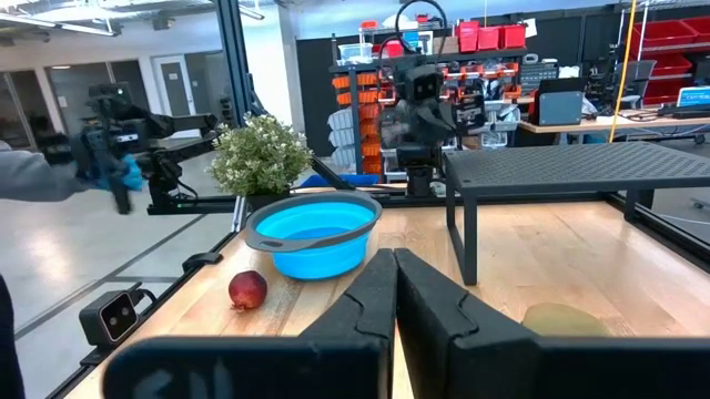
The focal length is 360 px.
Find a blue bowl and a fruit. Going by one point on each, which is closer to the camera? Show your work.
Blue bowl: at (312, 227), depth: about 60.4 cm
Fruit: at (247, 284), depth: about 44.6 cm
Comparison: 44.6 < 60.4
Closer: fruit
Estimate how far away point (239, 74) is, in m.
0.716
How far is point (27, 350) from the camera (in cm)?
170.8
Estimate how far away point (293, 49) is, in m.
4.466
